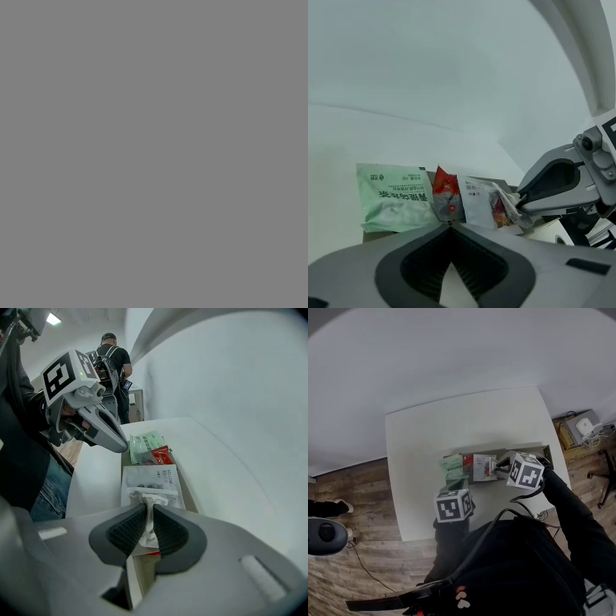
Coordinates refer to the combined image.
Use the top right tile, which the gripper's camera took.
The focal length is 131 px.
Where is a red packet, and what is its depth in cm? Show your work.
Position in the image: (446, 190)
Edges: (432, 196), (459, 191)
Apparent span = √((459 - 432)² + (196 - 191)²) = 27 px
True span ≈ 3.5 cm
Distance = focal length × true span / apparent span = 131 × 3.5 / 27 = 17.0 cm
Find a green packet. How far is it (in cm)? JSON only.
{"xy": [393, 197], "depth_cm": 12.7}
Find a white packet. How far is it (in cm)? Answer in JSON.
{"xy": [477, 198], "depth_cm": 17.0}
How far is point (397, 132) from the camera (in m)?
0.347
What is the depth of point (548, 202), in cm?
13.3
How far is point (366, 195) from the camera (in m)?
0.114
